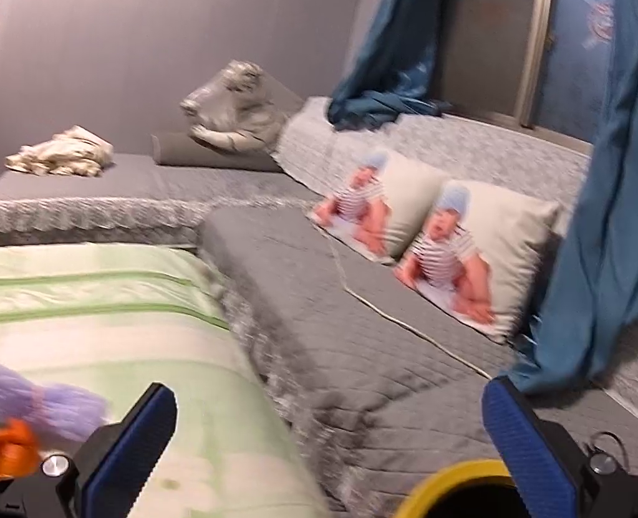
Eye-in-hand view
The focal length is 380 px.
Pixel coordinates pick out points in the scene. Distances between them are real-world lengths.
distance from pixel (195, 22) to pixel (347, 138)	3.8 feet.
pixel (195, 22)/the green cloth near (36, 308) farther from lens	Pixel (195, 22).
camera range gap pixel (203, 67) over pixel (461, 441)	4.8 feet.
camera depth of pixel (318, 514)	0.9 feet.
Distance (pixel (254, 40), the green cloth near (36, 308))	7.0 feet.
